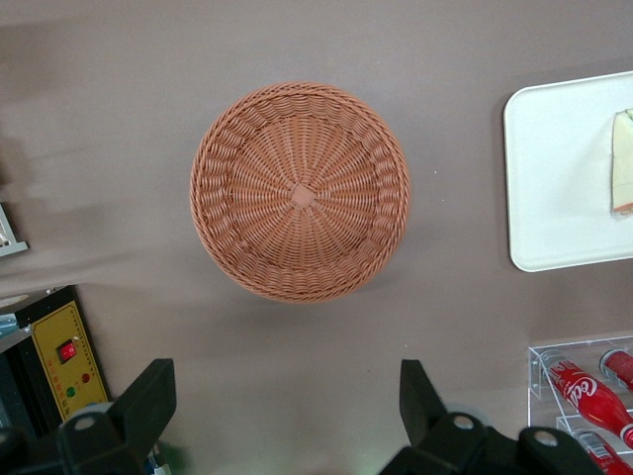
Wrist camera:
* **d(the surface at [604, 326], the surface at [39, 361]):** 32.8in
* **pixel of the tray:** [553, 168]
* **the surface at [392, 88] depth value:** 21.0in
